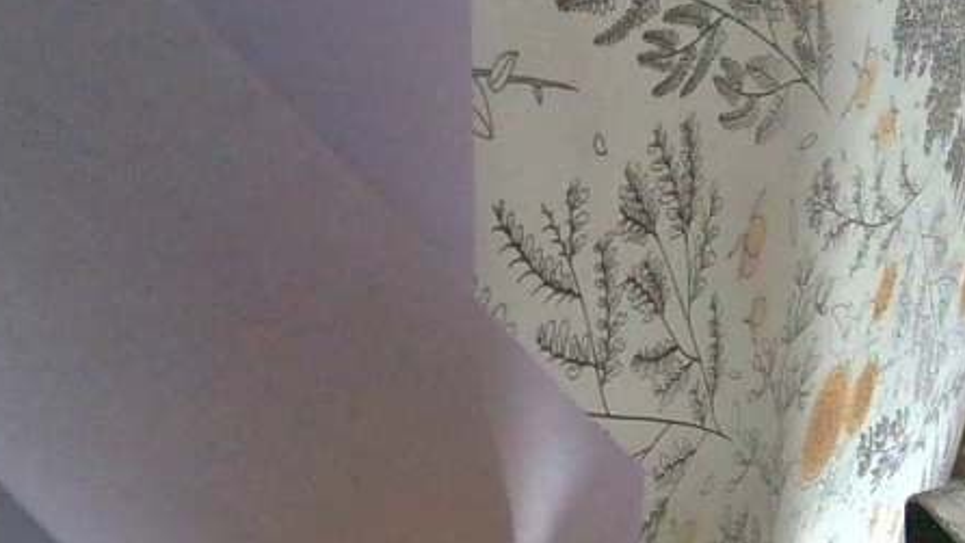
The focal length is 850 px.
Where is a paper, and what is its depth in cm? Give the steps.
Pixel: (217, 366)
Opposite edges: (0, 479), (332, 156)
Size in pixels = √((332 − 0)² + (479 − 156)²) = 463 px
True size ≈ 3.9 cm
Depth = focal length × true size ÷ size in pixels = 850 × 3.9 ÷ 463 = 7.2 cm
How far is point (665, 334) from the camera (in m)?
0.158
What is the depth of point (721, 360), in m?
0.184
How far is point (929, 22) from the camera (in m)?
0.249
